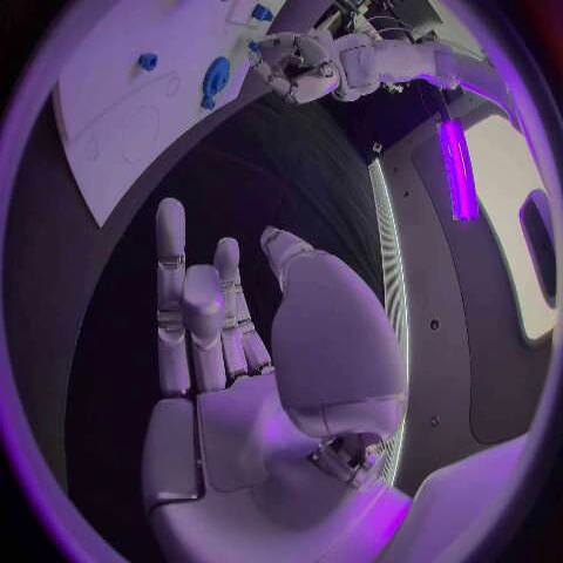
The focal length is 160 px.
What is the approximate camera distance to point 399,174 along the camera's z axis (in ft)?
6.346

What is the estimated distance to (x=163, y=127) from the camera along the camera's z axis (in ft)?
0.471

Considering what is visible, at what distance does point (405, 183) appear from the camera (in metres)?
1.807

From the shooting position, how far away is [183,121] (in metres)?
0.180

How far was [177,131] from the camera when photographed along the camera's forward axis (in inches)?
7.26
